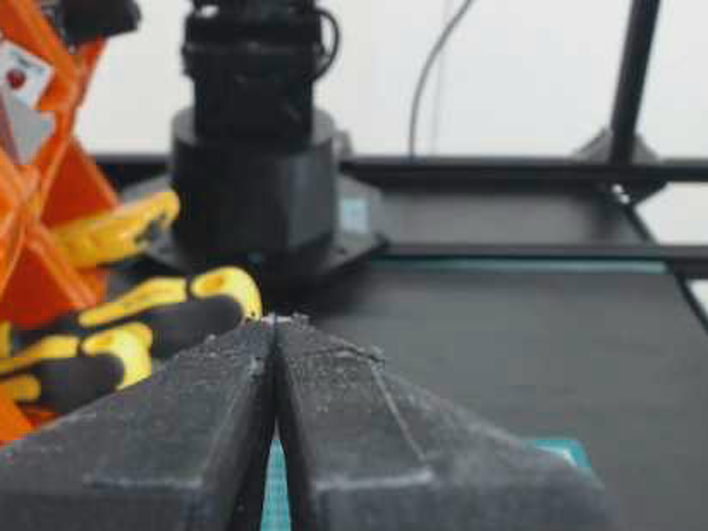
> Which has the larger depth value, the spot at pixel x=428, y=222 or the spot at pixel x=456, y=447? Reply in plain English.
It would be the spot at pixel x=428, y=222.
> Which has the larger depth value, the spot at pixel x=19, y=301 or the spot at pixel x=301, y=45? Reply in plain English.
It would be the spot at pixel x=301, y=45.
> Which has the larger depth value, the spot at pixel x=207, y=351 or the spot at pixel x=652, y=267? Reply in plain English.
It would be the spot at pixel x=652, y=267.
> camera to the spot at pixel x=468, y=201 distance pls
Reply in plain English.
It's about 41.4 inches away.
